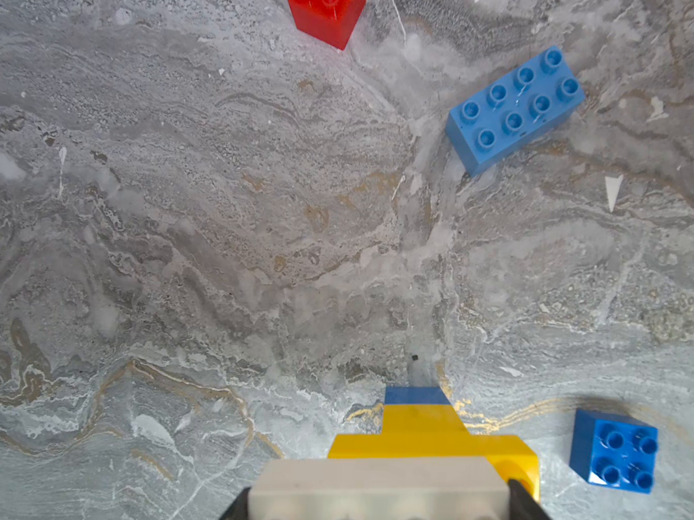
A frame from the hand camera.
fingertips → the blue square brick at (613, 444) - 5.5 inches
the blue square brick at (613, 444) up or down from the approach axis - down
